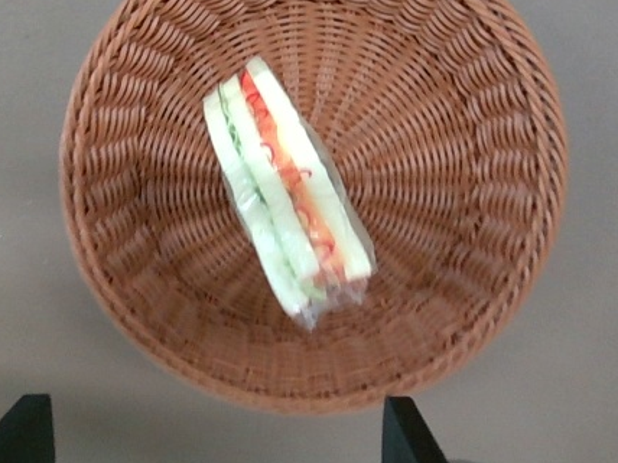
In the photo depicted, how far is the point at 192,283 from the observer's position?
0.386 metres

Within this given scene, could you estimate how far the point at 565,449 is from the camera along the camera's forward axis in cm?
44.7

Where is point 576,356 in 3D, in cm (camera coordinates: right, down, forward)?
(19.5, 9.2, 42.6)

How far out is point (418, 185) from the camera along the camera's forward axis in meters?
0.371

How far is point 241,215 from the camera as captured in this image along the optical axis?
0.294 meters

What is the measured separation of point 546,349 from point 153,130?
320mm

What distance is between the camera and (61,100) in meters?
0.358

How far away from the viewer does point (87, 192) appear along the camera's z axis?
1.070 feet

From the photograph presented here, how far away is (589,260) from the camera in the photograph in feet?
1.332

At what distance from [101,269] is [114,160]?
6.8 centimetres

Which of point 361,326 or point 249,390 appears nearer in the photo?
point 249,390

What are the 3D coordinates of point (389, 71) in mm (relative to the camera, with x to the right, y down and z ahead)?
(49, -99, 350)

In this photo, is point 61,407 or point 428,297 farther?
point 61,407

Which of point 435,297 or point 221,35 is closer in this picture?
point 221,35

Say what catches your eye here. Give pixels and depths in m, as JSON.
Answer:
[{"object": "basket", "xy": [146, 290], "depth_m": 0.361}]

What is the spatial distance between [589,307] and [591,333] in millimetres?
21

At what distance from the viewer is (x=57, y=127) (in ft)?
1.189

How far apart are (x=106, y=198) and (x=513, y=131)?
249 mm
